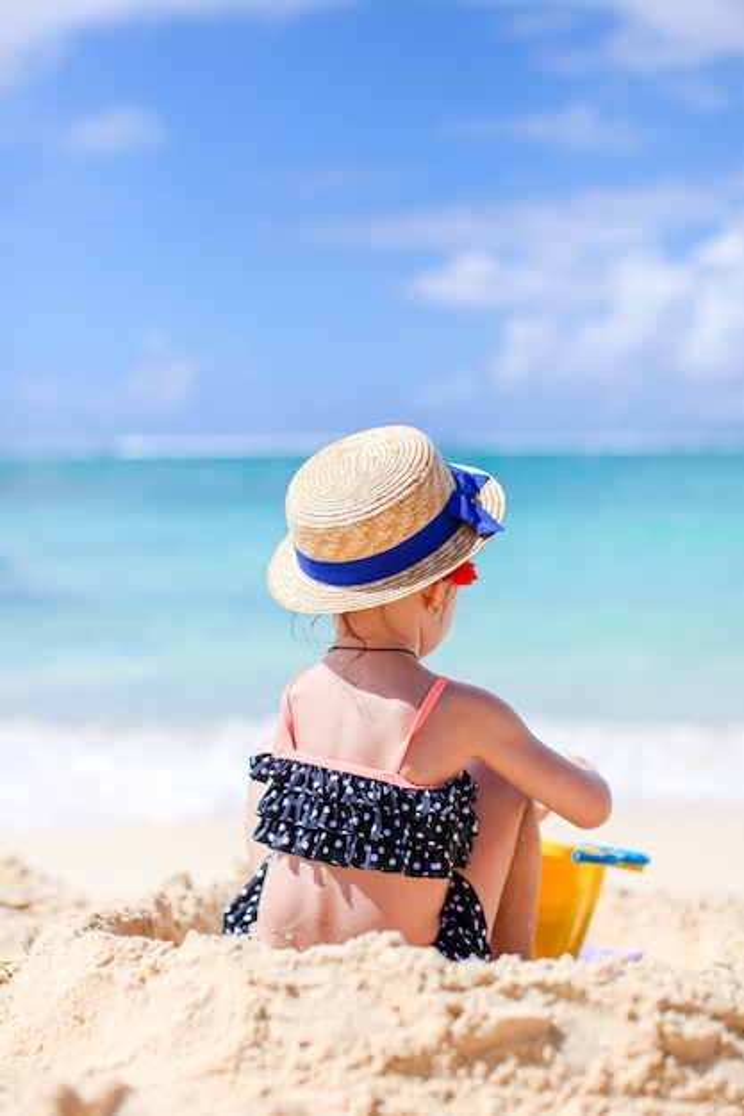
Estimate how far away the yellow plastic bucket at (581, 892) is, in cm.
270.9
